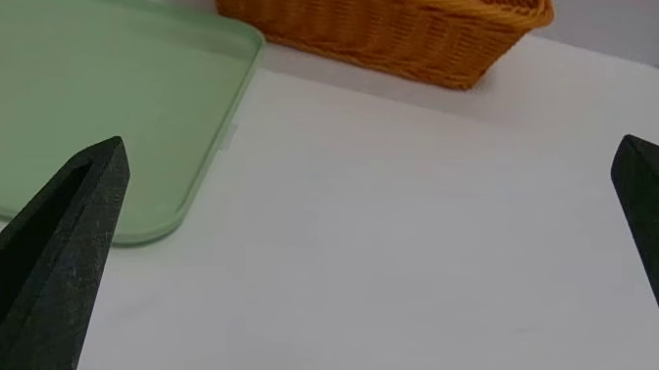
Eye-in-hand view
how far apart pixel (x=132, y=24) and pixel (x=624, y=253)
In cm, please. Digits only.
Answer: 39.3
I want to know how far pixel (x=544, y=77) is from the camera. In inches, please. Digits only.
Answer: 22.8
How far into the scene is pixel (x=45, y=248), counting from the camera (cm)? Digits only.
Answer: 8.7
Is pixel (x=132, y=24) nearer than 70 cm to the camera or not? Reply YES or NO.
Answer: YES
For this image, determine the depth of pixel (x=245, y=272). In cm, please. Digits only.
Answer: 33.1
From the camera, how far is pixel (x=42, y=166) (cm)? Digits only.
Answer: 35.5
